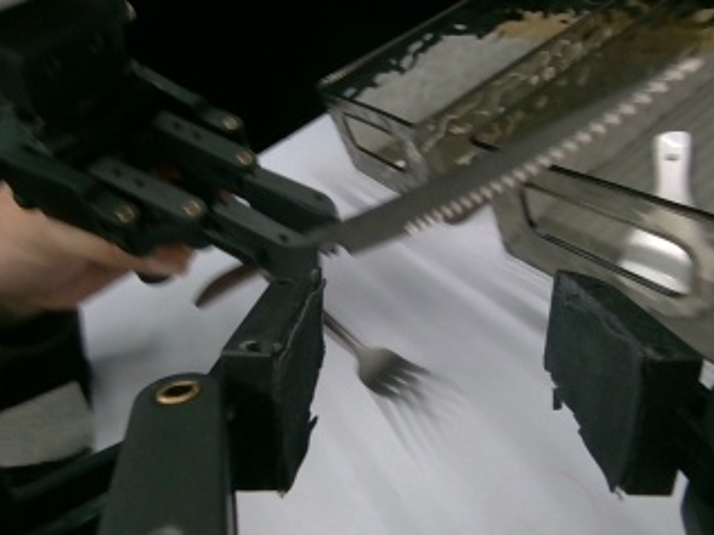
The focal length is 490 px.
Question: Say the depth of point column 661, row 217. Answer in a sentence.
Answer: Point column 661, row 217 lies at roughly 6.3 inches from the camera.

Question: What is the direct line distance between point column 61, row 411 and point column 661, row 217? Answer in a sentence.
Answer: In the real scene, point column 61, row 411 and point column 661, row 217 are separated by 14.9 inches, point to point.

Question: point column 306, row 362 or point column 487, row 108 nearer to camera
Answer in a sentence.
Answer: From the camera's viewpoint, the closer of point column 306, row 362 and point column 487, row 108 is point column 306, row 362.

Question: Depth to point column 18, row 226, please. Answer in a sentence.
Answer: From the viewpoint of this photo, point column 18, row 226 is 8.4 inches away.

